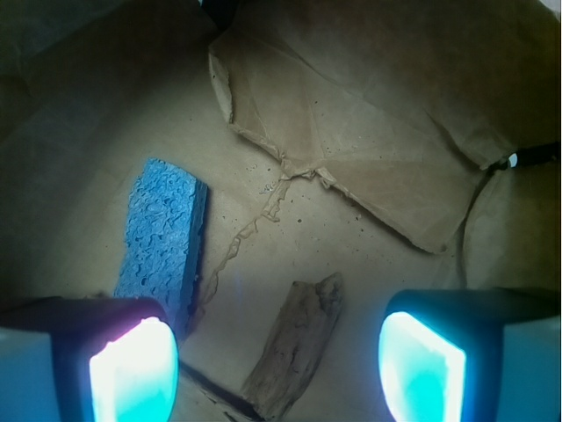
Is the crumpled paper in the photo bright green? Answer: No, the crumpled paper is brown.
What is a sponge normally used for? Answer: Cleaning and wiping surfaces
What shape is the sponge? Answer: A rectangular block
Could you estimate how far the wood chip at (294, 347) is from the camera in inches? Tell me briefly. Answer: The depth is 5 inches.
